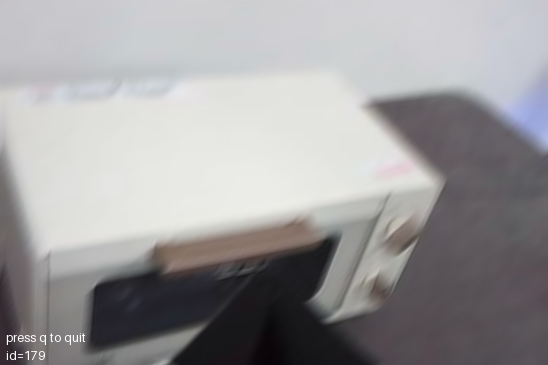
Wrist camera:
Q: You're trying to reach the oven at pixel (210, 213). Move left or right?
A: left
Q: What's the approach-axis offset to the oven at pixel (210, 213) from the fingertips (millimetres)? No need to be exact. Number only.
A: 339
